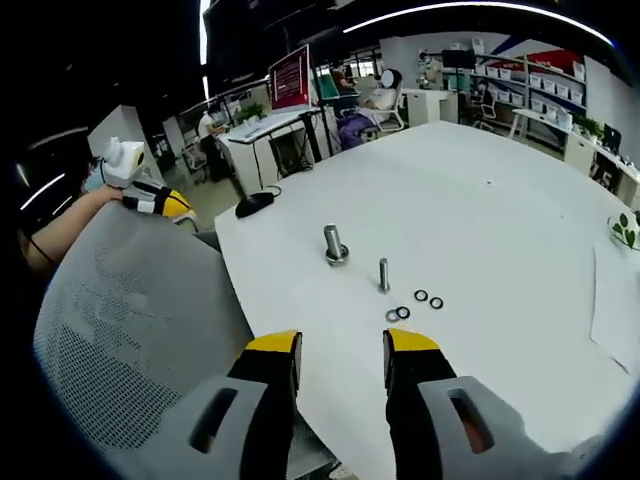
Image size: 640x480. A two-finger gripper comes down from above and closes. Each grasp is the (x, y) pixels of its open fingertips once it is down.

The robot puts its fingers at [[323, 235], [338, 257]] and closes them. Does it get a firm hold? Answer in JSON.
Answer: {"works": true}

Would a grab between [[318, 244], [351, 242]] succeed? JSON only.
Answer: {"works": true}

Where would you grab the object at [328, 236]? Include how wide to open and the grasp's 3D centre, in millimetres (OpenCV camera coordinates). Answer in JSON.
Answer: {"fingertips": [[318, 242], [349, 246]], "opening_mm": 50, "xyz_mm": [1, 9, 311]}

